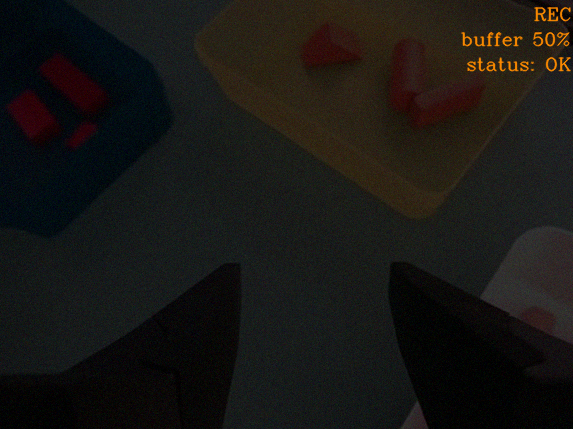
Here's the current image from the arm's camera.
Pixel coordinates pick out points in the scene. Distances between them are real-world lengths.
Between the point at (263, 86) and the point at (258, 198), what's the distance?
about 4.8 inches

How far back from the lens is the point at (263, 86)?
about 16.9 inches

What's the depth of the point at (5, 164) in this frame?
about 17.1 inches

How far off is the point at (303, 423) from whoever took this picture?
about 12.0 inches

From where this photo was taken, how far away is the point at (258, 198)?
about 15.0 inches

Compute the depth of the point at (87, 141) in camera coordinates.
about 13.7 inches

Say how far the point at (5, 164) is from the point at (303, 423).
about 15.0 inches

